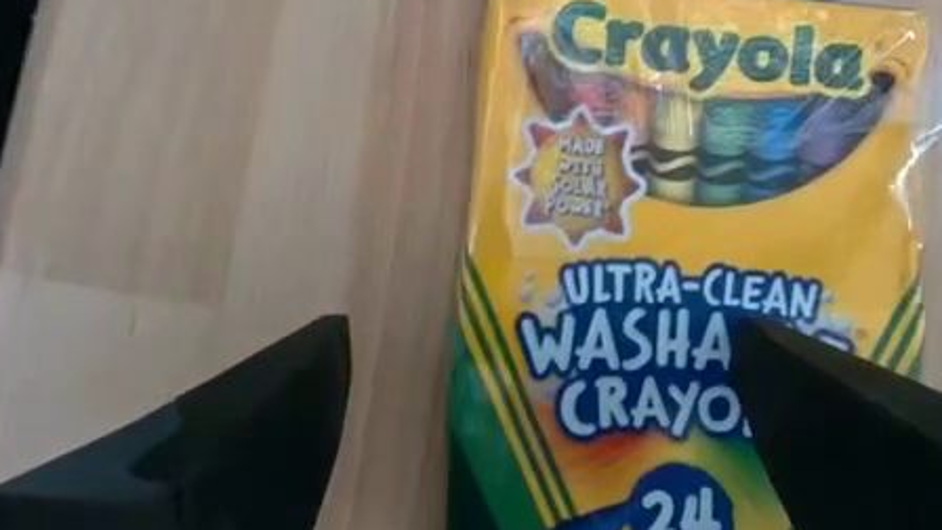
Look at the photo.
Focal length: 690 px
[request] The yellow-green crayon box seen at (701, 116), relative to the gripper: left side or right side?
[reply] Right
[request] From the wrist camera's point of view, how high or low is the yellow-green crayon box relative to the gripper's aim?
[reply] 3.7 centimetres up
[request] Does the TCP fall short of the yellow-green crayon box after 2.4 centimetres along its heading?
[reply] No
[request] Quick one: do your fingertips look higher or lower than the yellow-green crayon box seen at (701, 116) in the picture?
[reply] Lower
